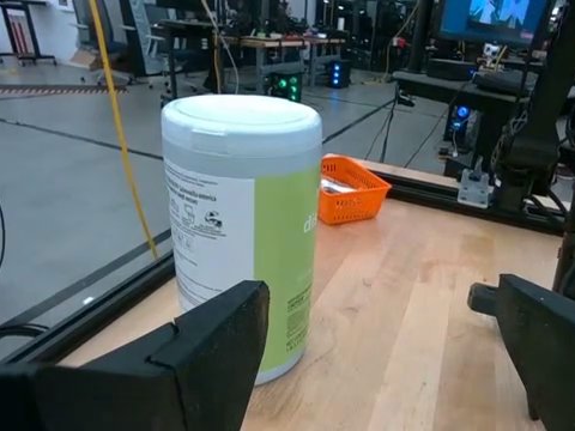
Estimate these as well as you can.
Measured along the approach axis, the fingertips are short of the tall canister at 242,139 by 5.1 in.
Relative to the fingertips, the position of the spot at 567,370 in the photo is lower.
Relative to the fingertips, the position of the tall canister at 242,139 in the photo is higher.
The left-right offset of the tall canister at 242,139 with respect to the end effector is 2.8 in to the left.
